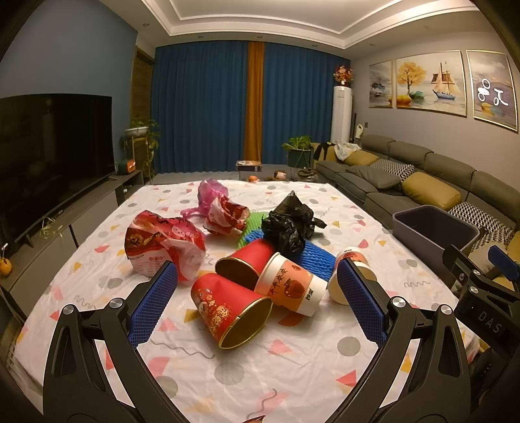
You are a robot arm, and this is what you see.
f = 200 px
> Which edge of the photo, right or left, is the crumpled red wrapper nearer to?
Left
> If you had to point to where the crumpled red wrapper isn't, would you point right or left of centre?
Right
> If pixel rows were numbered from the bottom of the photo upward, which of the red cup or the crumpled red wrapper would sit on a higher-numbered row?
The crumpled red wrapper
